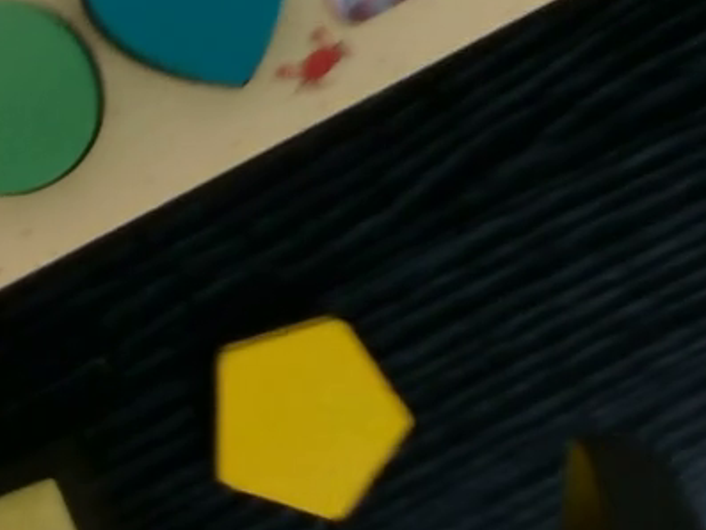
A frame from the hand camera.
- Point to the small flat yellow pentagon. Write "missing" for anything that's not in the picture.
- [308, 415]
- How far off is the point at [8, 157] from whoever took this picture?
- 0.19 m
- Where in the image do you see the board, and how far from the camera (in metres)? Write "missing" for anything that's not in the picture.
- [164, 160], 0.21 m
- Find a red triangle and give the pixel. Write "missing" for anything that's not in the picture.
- missing
